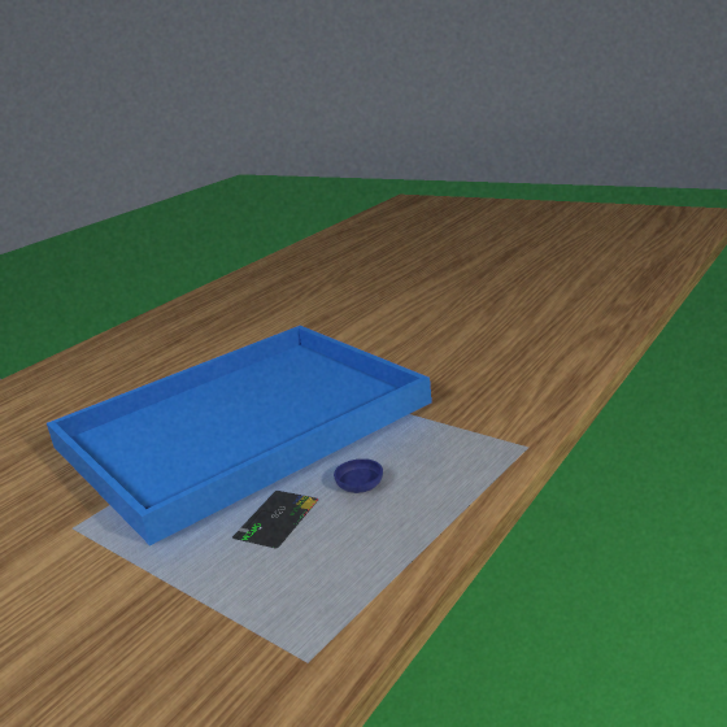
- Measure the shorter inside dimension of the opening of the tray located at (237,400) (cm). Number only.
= 26.9
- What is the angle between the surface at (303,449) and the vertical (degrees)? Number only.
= 0
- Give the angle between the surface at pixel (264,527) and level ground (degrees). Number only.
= 0
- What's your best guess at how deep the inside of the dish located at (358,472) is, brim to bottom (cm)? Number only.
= 1.0
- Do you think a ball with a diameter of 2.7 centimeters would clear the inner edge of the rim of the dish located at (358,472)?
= yes
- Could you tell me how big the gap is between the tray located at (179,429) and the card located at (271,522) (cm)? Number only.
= 1.6
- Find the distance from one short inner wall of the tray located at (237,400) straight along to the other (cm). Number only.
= 37.2
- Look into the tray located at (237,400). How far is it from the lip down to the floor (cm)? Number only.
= 2.7
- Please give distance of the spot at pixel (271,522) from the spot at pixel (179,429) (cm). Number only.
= 24.6
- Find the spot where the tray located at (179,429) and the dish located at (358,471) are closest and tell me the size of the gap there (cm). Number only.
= 4.4
